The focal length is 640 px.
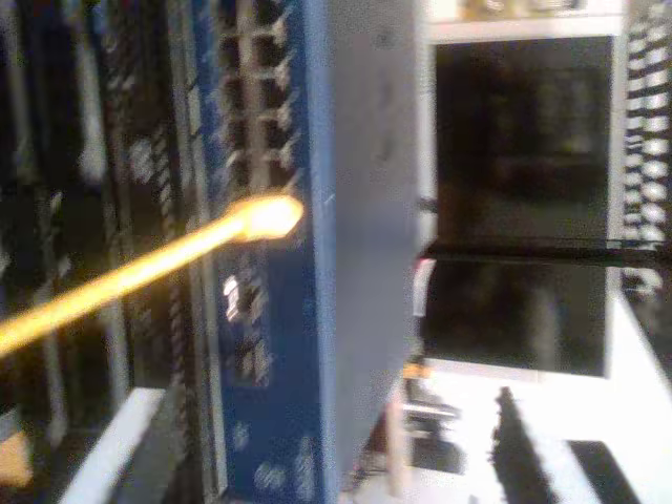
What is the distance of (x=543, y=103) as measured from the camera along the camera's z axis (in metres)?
1.293

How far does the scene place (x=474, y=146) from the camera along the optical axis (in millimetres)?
1343

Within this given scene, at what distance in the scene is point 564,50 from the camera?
1.259 metres

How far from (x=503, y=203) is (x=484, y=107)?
0.202m

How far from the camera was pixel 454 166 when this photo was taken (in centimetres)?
135.9

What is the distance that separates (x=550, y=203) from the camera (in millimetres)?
1327

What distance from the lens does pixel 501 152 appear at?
1333 mm

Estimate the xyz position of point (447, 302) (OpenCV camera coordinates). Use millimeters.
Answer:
(246, 126, 1510)

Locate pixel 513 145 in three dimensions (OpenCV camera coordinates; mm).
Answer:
(351, -215, 1325)

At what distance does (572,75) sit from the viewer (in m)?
1.266

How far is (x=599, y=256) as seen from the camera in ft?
2.783

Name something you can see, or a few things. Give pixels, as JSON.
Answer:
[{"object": "blue switch", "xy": [352, 210]}, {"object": "cable", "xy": [137, 269]}]
